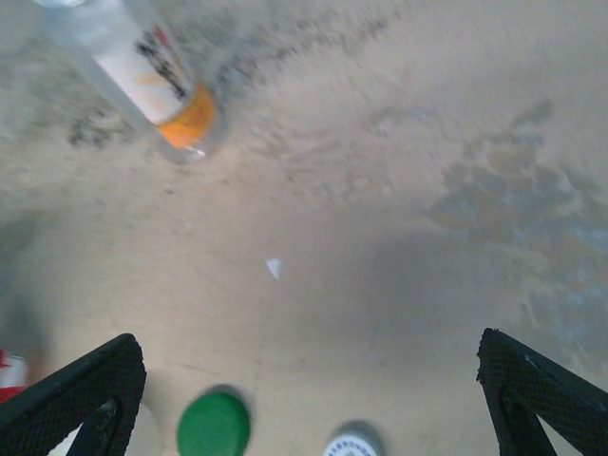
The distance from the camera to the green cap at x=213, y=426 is 8 inches.
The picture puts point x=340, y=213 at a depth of 10 inches.
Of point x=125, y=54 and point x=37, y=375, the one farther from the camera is point x=37, y=375.
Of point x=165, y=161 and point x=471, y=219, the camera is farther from point x=165, y=161.
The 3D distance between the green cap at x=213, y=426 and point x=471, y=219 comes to 8 inches.
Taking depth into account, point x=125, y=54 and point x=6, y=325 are 9 inches apart.
